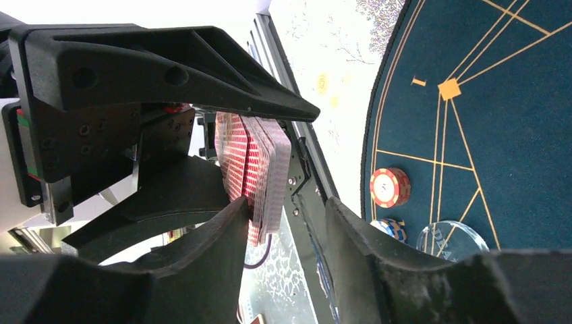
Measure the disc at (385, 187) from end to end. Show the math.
Actual size ≈ 4.1 cm
Opposite edges: (369, 187), (410, 187)
Apparent size = 410 - 369 = 41 px
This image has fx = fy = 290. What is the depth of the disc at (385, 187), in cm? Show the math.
Distance from the camera = focal length × actual size / apparent size = 290 × 4.1 / 41 = 29.0 cm
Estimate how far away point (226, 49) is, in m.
0.16
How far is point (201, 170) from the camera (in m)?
0.20
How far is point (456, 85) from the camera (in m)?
0.24
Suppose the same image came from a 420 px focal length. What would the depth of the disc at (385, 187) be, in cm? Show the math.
Distance from the camera = focal length × actual size / apparent size = 420 × 4.1 / 41 = 42.0 cm
